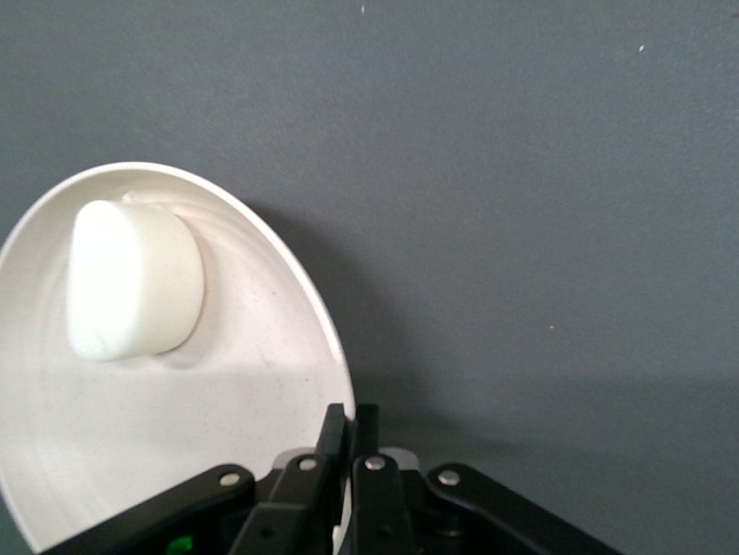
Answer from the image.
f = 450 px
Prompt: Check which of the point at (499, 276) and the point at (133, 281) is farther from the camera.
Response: the point at (499, 276)

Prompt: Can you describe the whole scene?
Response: A round white dish rests on a plain dark grey surface, partly cut off by the left side of the picture, and holds a smooth white object with a rounded side. The black jaws of a gripper reach in from the bottom, close to the dish's rim. The right side of the surface is mostly empty apart from a few tiny specks and some shadow.

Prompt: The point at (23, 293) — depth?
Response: ~19.1 centimetres

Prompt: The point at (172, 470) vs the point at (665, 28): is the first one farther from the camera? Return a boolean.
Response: true

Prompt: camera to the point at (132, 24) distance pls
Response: ~20.4 centimetres

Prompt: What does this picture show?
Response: A white, rounded object sits in a round white dish on a dark grey surface, with a black robotic gripper at the bottom edge.

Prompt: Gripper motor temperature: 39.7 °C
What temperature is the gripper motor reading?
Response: The gripper motor is reading 39.7 °C.

